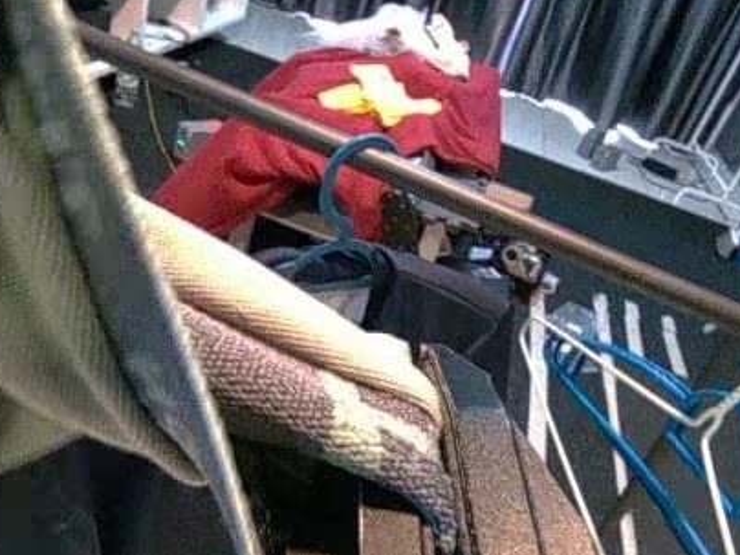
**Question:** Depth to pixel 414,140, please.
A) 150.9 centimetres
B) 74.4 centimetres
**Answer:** A) 150.9 centimetres

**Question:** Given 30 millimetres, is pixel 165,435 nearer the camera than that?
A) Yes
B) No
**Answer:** B) No

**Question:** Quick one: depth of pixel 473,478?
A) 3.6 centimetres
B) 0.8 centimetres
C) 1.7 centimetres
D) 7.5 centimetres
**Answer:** D) 7.5 centimetres

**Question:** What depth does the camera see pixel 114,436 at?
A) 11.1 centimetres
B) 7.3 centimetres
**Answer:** B) 7.3 centimetres

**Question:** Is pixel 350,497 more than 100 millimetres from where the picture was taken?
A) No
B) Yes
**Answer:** A) No

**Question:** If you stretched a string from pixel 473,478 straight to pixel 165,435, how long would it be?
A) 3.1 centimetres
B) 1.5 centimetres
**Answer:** A) 3.1 centimetres

